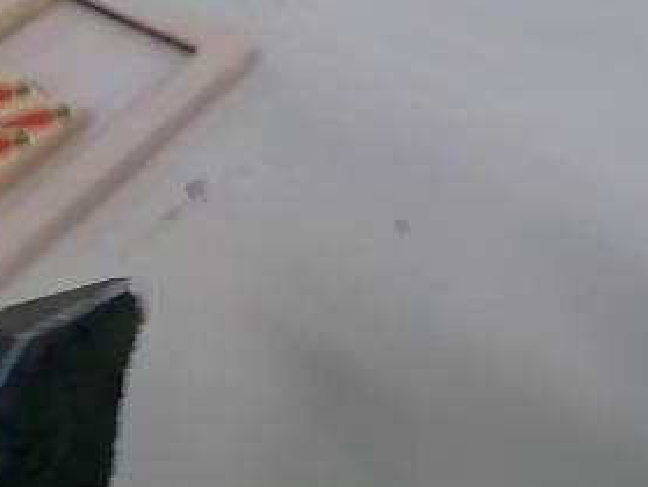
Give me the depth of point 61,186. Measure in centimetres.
Its depth is about 16.7 centimetres.
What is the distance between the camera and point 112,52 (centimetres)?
I'd say 19.5 centimetres.
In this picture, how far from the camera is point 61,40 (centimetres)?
I'd say 19.5 centimetres.
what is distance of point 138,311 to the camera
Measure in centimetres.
I'd say 10.3 centimetres.
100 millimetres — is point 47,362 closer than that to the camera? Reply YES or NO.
YES.
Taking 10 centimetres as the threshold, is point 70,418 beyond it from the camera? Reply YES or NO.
NO.
